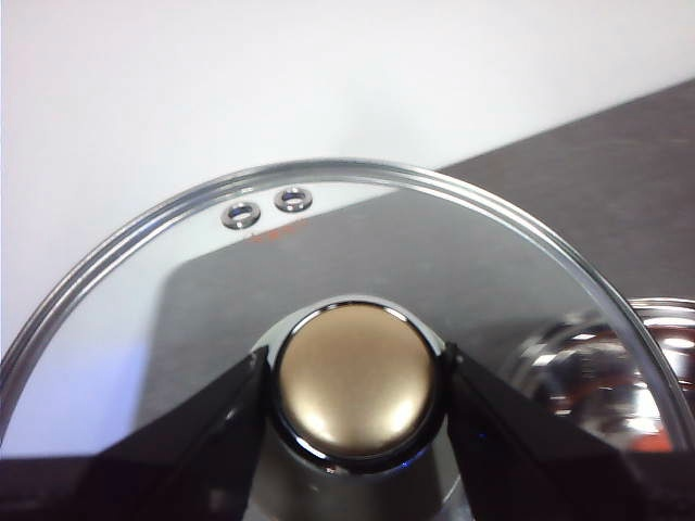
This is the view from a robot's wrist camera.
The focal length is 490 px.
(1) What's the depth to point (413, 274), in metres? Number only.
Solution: 0.661
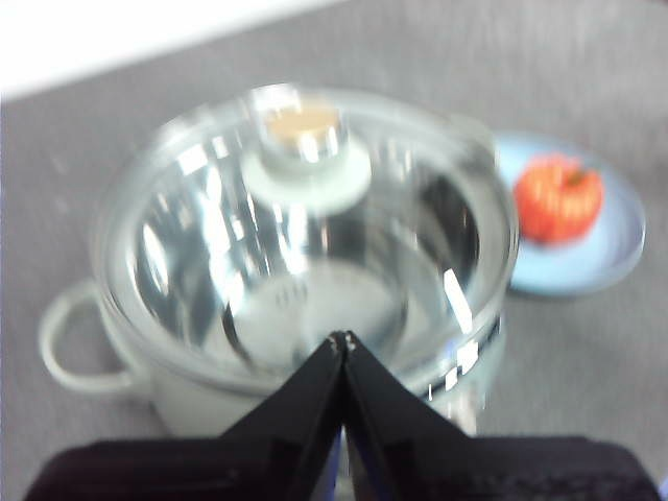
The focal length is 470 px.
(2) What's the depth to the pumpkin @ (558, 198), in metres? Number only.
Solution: 0.417
